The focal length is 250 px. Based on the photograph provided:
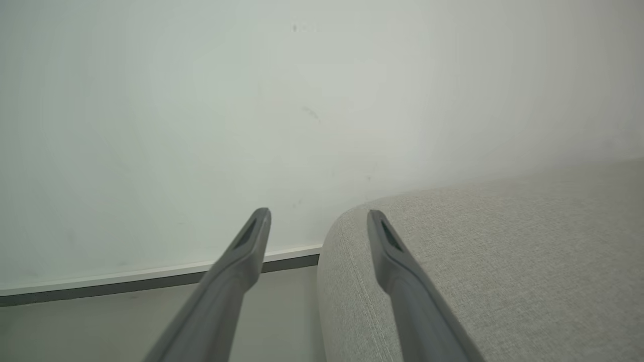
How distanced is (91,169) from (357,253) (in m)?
0.590

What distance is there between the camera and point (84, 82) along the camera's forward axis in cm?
43.5

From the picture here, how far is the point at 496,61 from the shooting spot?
52.1 cm

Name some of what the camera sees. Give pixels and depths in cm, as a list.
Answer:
- baseboard (151,274): 64.8 cm

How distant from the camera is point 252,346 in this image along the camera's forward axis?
532mm

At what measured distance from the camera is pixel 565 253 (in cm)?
21.7

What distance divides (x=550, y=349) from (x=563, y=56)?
694 mm

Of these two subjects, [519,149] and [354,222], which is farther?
[519,149]

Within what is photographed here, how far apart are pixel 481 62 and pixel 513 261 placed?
49.0cm

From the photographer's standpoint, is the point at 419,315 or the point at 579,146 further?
the point at 579,146

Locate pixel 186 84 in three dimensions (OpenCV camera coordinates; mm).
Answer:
(-256, -220, 465)

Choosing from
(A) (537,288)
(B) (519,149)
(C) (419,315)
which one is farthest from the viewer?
(B) (519,149)

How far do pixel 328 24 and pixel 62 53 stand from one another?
1.570ft

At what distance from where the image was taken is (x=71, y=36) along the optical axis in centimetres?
39.9

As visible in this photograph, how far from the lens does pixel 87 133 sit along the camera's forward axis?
18.77 inches

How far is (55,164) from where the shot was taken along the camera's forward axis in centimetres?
49.3

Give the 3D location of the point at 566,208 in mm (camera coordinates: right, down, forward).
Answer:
(279, 10, 270)

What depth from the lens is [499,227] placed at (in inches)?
10.40
